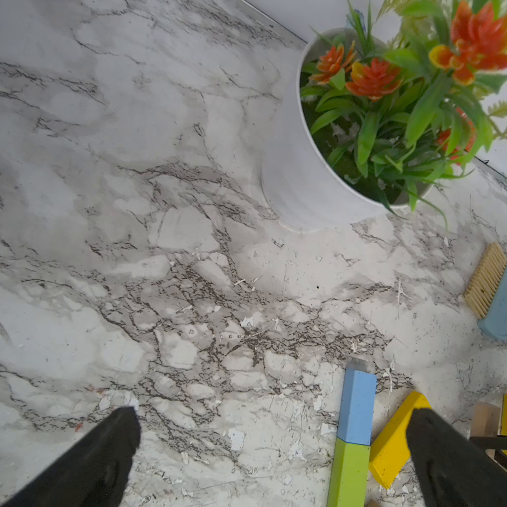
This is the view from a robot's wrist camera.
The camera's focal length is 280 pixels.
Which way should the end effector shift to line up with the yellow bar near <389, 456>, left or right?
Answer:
right
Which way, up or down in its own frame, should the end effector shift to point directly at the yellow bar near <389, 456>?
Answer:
down
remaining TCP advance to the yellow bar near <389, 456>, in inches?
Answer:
4.1 in
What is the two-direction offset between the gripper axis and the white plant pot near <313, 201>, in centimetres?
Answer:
right: 3.2 cm; up: 2.7 cm
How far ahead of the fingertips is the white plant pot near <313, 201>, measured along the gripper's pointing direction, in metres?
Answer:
0.148 m
